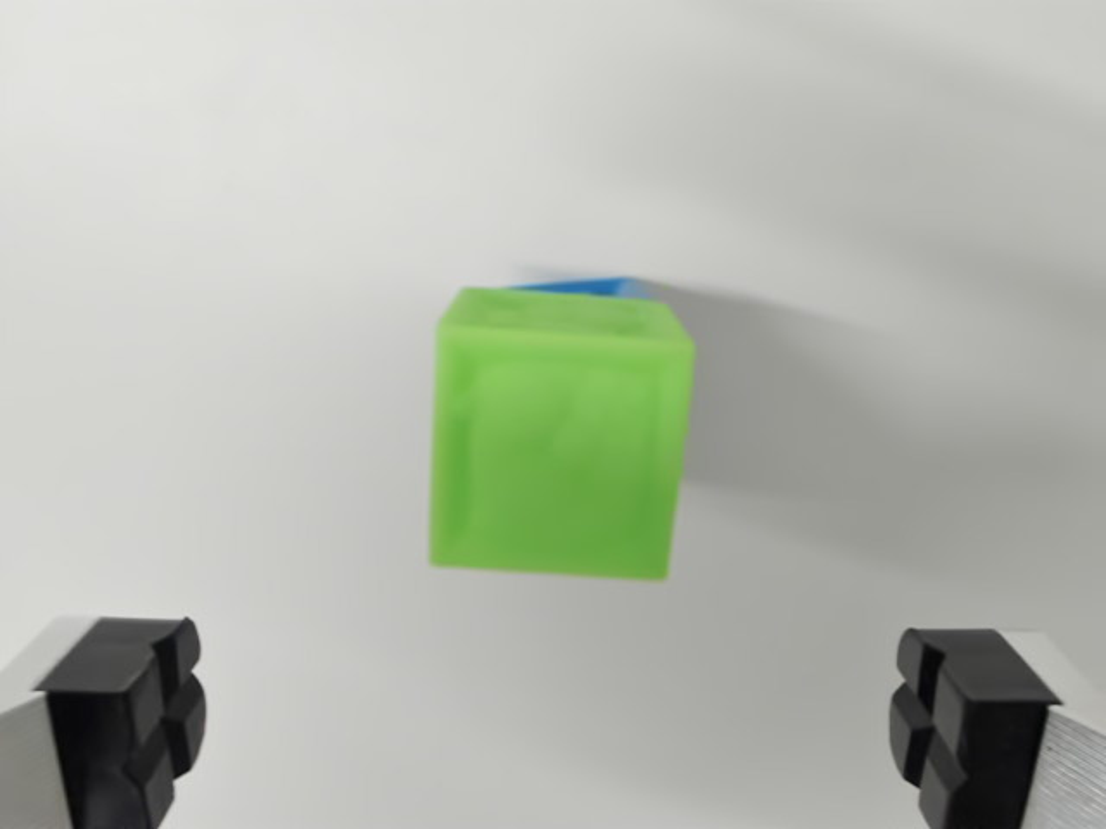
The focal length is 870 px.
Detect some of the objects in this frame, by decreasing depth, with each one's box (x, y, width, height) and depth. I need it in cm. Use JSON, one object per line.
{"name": "blue block", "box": [517, 278, 135, 21], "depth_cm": 27.0}
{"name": "green cube", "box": [430, 288, 265, 291], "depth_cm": 18.7}

